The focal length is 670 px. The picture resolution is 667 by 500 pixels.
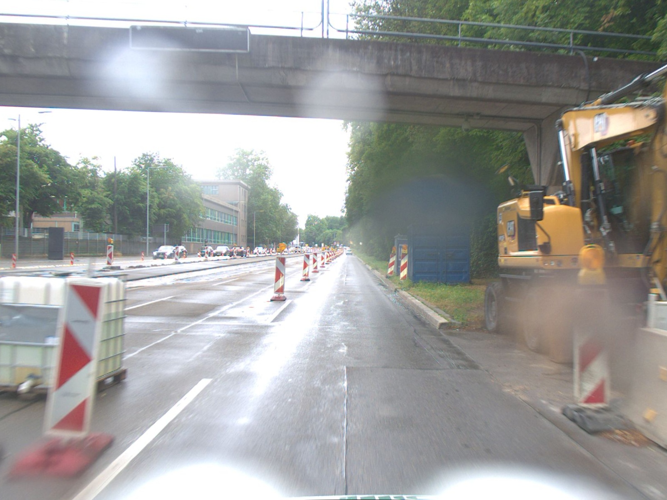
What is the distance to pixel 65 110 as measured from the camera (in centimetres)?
1794

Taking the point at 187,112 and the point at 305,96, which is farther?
the point at 187,112

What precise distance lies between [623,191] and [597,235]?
82cm

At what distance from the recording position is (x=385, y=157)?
47799 millimetres

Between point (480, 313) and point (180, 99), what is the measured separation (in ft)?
27.8

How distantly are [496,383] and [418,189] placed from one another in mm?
34740

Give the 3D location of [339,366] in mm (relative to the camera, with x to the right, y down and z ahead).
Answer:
(88, 1488, 8993)

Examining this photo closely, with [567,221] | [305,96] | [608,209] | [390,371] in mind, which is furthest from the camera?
[305,96]

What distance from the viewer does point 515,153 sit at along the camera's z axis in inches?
810

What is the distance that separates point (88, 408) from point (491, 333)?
30.6 feet

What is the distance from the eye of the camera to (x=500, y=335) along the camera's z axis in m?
12.7

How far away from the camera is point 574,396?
24.0ft

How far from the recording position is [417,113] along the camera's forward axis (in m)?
16.4

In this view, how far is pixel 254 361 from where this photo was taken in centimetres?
940

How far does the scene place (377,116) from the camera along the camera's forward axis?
17122 mm

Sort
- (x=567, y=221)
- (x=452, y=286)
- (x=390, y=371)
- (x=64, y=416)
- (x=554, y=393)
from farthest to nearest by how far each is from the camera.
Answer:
(x=452, y=286), (x=567, y=221), (x=390, y=371), (x=554, y=393), (x=64, y=416)

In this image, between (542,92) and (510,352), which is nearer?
(510,352)

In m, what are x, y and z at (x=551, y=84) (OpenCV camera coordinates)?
(4.74, -3.42, 14.43)

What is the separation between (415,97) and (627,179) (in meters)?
5.20

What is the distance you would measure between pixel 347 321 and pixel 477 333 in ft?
10.2

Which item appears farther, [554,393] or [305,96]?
[305,96]

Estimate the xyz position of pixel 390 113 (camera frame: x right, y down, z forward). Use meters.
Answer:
(1.42, -3.20, 16.54)

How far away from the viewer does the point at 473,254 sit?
32.0 metres
